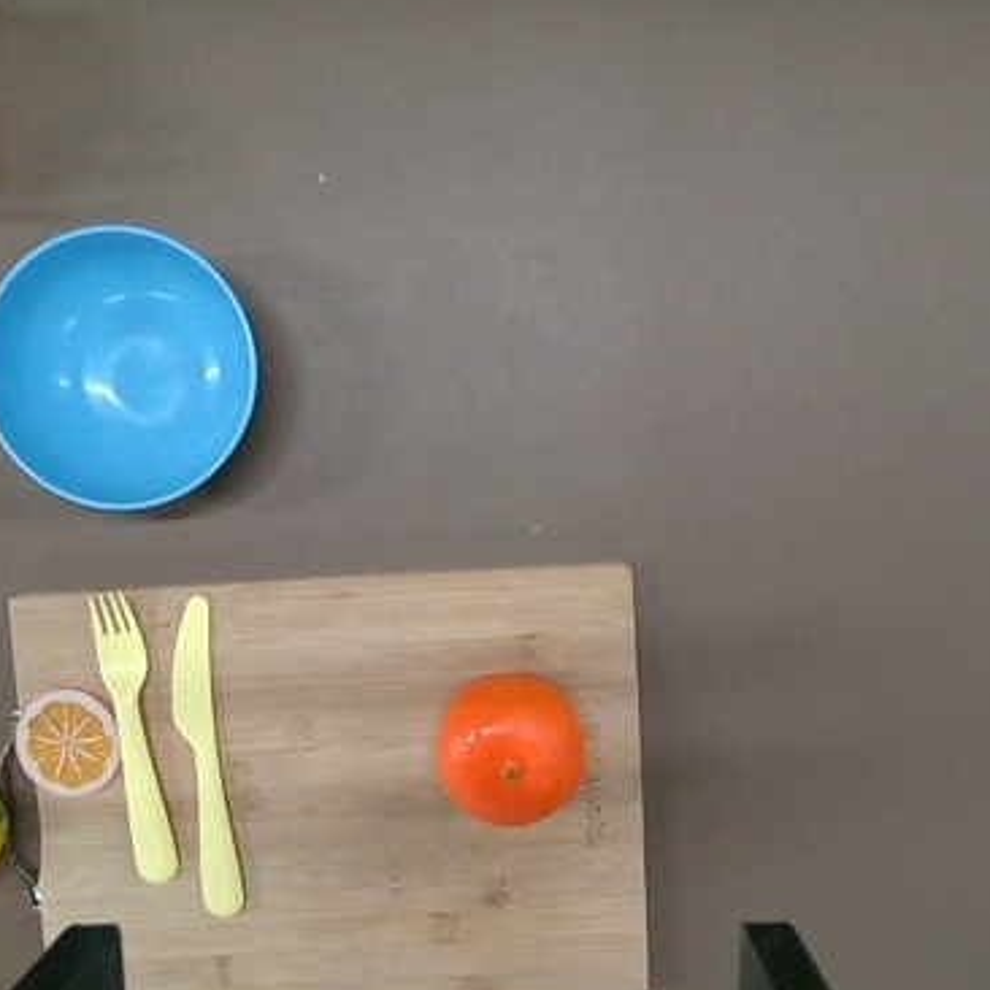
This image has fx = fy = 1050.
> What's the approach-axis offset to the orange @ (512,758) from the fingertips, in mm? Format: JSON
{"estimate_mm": 327}
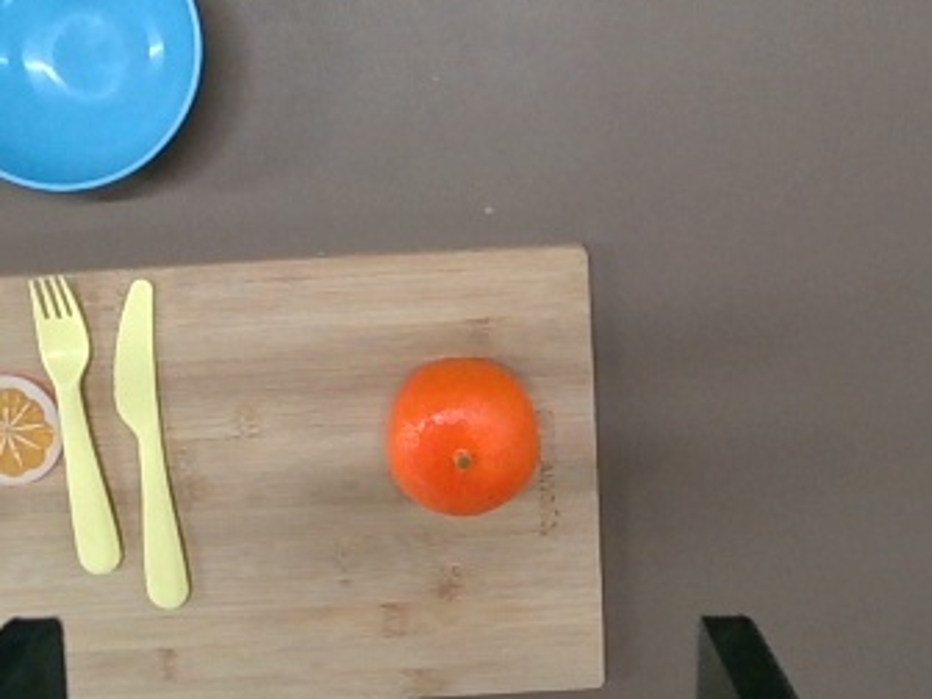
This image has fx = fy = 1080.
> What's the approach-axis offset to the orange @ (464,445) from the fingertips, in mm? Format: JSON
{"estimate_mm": 327}
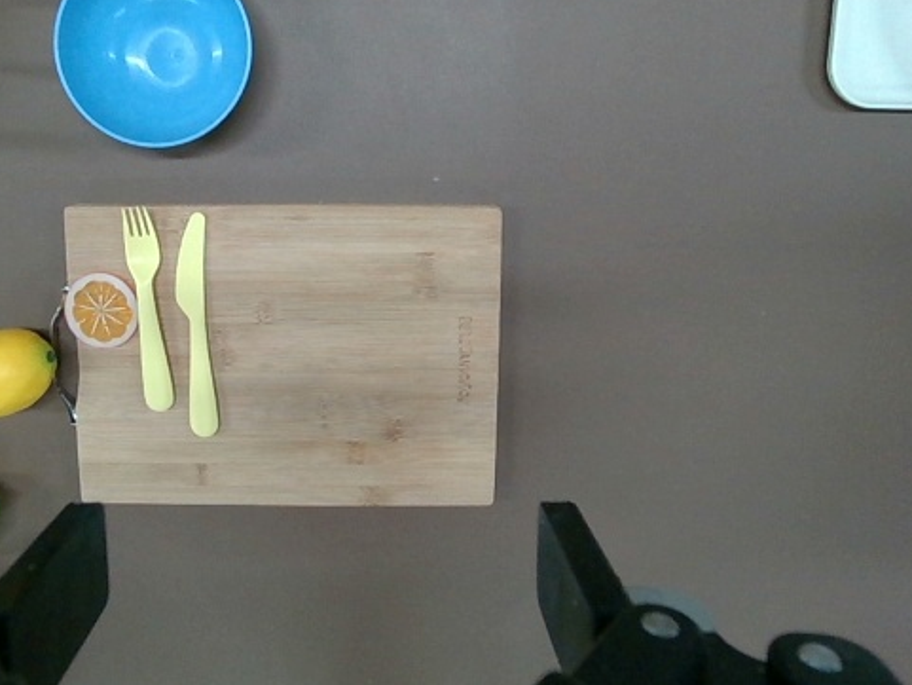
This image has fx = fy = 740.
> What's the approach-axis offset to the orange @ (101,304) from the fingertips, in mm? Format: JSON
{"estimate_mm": 390}
